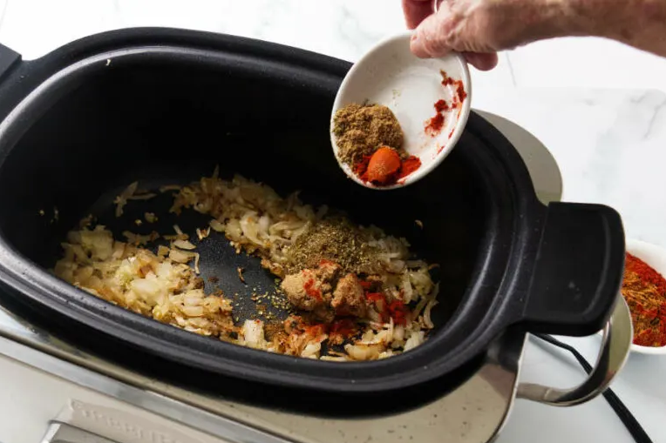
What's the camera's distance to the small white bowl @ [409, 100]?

~0.589m

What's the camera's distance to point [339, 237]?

~0.653m

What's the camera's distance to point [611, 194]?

~0.766m

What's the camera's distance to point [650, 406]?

~0.666m

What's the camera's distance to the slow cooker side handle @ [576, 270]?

~0.481m

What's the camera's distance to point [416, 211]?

~0.636m

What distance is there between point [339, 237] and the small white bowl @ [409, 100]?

~0.109m

